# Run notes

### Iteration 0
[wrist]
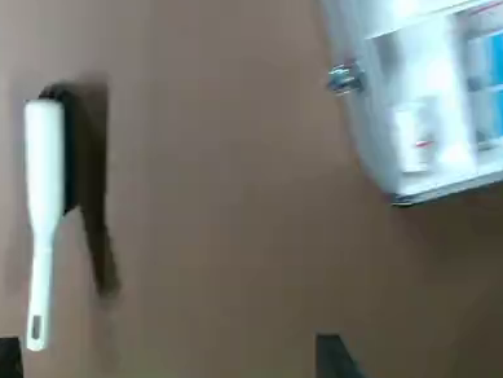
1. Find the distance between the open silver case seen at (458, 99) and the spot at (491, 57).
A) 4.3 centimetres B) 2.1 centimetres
A
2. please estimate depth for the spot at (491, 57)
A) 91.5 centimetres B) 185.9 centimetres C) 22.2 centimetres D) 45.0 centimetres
D

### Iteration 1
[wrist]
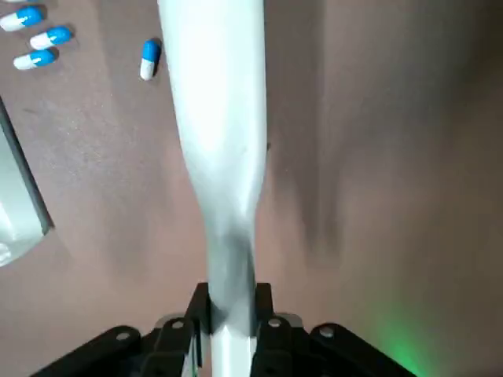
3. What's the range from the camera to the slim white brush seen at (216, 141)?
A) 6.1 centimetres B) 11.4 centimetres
B

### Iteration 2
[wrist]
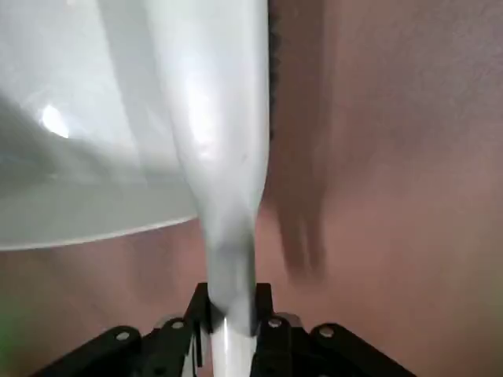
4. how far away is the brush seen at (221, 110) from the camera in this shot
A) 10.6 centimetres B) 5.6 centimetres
A
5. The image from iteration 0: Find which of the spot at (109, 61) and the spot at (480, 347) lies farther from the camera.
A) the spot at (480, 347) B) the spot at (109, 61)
A
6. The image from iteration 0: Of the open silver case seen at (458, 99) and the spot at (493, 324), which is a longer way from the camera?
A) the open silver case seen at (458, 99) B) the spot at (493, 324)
B

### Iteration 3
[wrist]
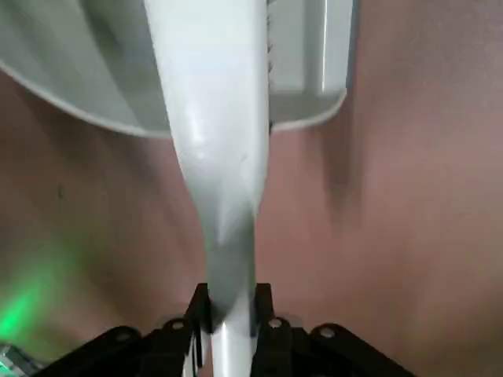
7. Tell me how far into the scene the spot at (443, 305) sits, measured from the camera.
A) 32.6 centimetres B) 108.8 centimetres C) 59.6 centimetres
A
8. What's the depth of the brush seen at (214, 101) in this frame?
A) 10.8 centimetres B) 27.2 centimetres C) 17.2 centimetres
A
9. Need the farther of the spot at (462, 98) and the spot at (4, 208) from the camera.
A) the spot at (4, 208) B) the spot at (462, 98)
A
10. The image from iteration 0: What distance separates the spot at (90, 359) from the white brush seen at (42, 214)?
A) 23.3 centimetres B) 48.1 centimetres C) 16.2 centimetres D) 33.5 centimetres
A

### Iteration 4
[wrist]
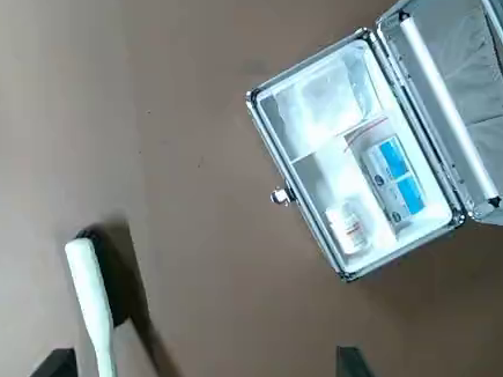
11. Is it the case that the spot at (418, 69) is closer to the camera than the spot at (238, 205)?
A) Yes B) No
A
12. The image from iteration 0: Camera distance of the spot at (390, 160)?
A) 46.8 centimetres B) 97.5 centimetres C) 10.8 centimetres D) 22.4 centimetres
A
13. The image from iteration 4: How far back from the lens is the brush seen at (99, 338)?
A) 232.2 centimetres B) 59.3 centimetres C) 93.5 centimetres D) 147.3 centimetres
B
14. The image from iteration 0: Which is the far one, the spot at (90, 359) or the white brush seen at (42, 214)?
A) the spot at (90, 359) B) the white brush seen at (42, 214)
A
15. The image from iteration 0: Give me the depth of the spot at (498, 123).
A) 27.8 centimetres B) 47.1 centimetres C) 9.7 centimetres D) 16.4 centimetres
B
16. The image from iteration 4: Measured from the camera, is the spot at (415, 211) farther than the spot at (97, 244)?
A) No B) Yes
A
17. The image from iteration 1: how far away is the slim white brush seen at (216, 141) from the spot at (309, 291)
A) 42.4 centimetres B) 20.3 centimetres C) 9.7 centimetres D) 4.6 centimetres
B
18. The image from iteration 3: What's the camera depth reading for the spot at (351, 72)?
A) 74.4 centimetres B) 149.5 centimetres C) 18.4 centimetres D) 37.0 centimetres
C
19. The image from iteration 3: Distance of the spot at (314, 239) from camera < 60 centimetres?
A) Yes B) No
A
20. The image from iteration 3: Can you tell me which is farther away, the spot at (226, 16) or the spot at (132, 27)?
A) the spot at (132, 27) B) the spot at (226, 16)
A
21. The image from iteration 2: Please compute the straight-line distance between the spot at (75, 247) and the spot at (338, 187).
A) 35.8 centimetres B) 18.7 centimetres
B
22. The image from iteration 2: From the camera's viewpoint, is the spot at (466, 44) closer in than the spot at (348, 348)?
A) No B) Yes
A
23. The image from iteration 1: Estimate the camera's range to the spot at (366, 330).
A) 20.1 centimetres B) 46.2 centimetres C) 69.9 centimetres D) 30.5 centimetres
D
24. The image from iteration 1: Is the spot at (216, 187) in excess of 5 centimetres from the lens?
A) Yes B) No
A
